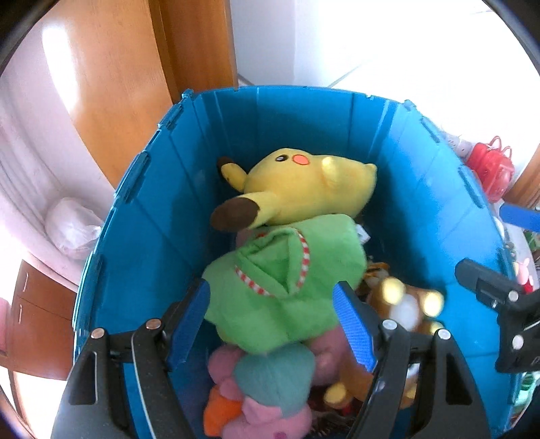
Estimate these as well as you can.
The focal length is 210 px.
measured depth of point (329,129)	0.345 m
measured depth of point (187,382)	0.203 m
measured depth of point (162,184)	0.211 m
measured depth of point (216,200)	0.373 m
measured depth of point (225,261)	0.269 m
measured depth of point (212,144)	0.350 m
